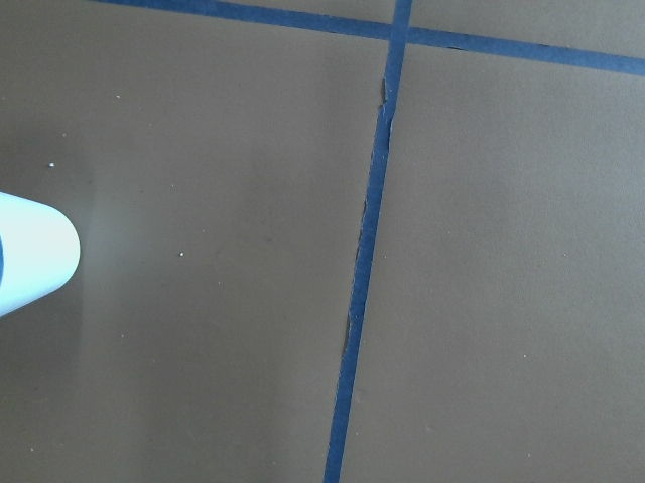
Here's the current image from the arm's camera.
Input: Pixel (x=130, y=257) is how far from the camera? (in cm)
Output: around 29.9 centimetres
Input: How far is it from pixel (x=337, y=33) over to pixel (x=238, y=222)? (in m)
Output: around 0.133 metres
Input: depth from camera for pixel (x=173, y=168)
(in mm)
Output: around 295 millimetres
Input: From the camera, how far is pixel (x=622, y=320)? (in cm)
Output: around 29.3 centimetres
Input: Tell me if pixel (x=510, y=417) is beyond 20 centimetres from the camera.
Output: yes
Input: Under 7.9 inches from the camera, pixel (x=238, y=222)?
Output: no
